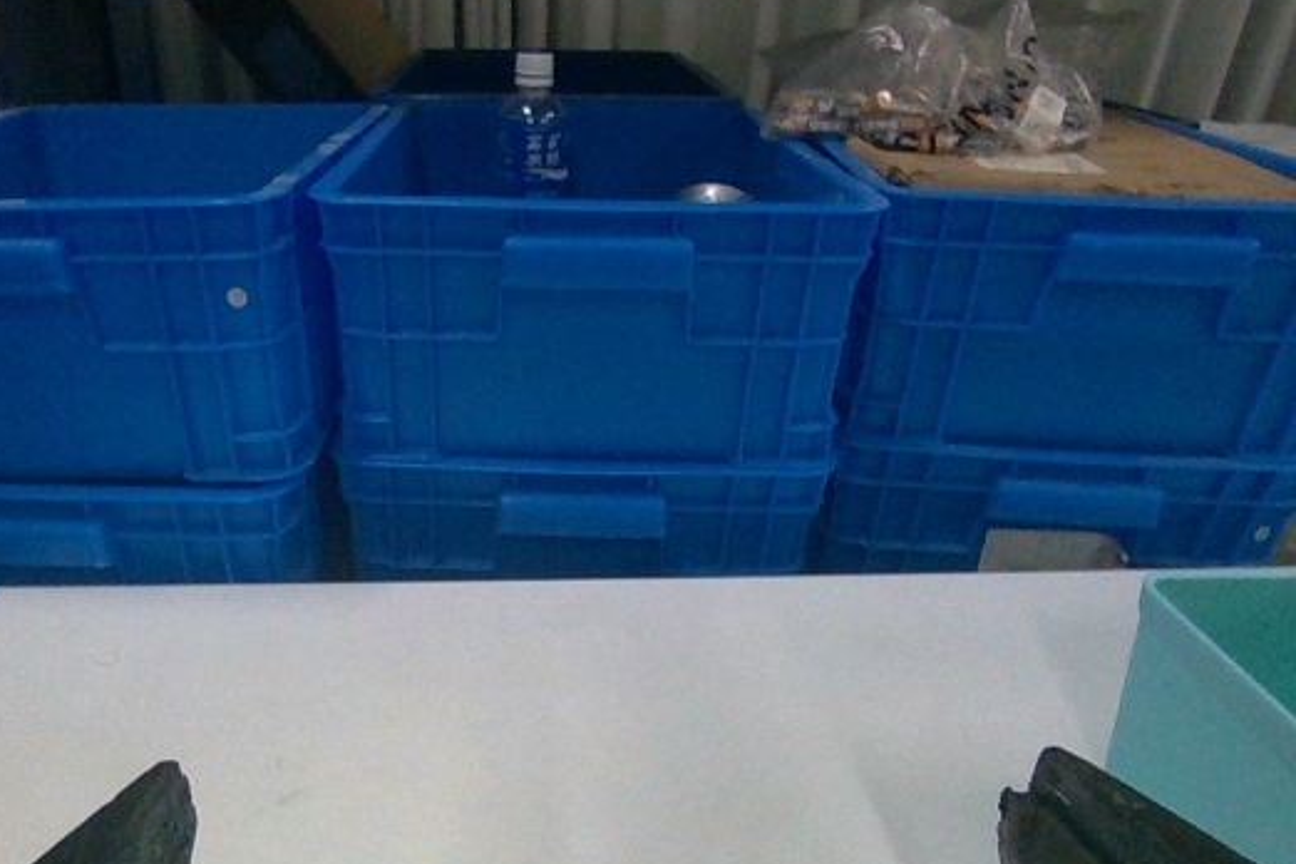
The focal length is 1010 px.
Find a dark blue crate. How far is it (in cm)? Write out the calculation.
Pixel: (1024, 319)
Opposite edges: (1052, 447), (1065, 196)
Apparent span = sqrt((1065 - 1052)^2 + (447 - 196)^2) = 251 px
Physical span ≈ 15.8 cm
Depth = focal length * physical span / apparent span = 1010 * 15.8 / 251 = 63.6 cm
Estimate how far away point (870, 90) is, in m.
0.76
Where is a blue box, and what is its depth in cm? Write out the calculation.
Pixel: (614, 324)
Opposite edges: (338, 281), (855, 281)
Apparent span = 855 - 338 = 517 px
Physical span ≈ 29.0 cm
Depth = focal length * physical span / apparent span = 1010 * 29.0 / 517 = 56.7 cm
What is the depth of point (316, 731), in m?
0.48
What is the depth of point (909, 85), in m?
0.75
